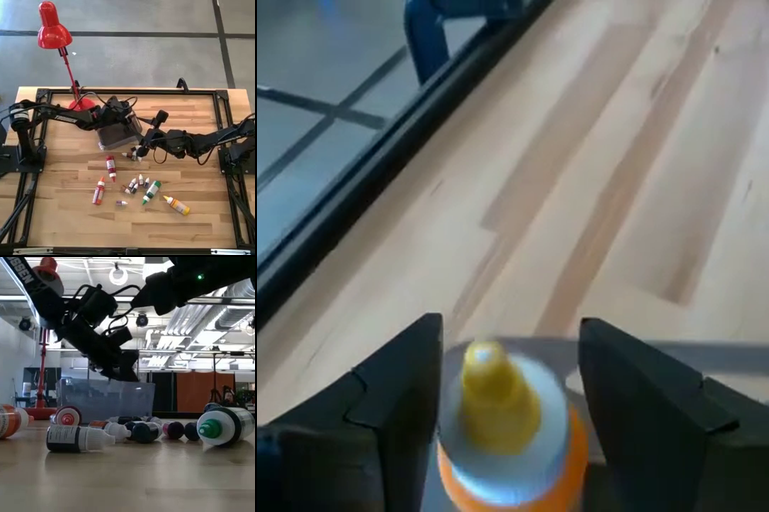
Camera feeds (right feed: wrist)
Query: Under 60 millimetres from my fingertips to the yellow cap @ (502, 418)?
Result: Yes.
